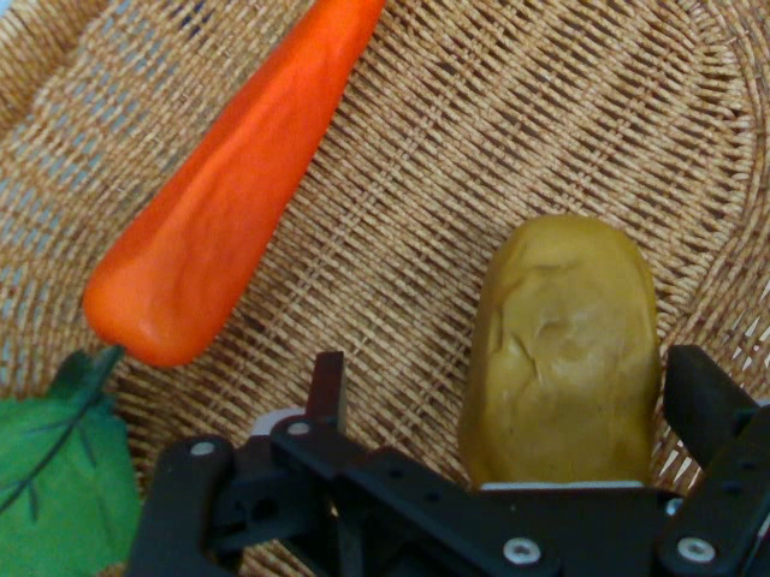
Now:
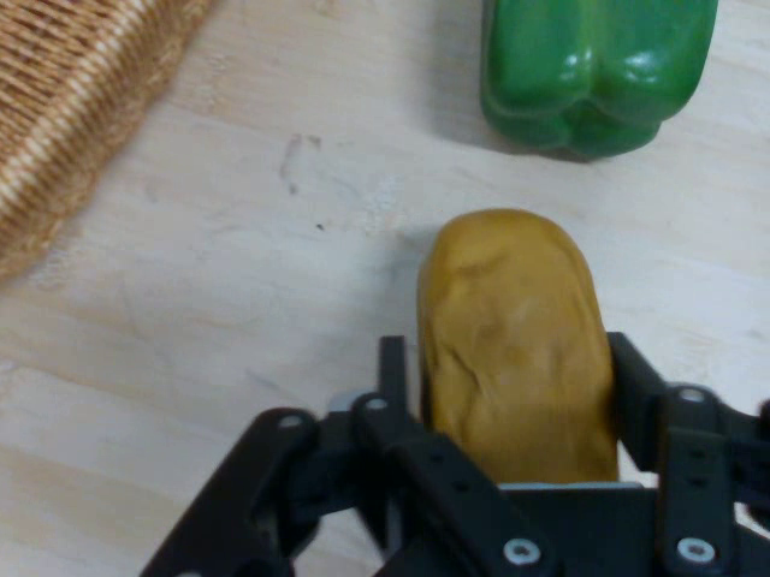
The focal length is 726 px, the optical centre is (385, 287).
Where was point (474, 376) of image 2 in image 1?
moved
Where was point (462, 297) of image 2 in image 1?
moved
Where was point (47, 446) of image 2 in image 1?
out of view
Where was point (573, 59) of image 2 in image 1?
out of view
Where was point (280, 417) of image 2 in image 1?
on the gripper
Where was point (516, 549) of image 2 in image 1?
on the gripper
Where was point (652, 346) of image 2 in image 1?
out of view
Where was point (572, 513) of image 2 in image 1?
on the gripper
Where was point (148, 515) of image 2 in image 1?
out of view
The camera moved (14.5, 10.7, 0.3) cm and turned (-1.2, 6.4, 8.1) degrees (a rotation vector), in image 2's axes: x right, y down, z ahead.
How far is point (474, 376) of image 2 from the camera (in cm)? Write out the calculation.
Same point in image 1: it moved, so can't triangulate
Depth by eye ≈ 16.9 cm
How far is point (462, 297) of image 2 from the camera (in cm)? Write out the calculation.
Same point in image 1: it moved, so can't triangulate
Depth by eye ≈ 17.8 cm
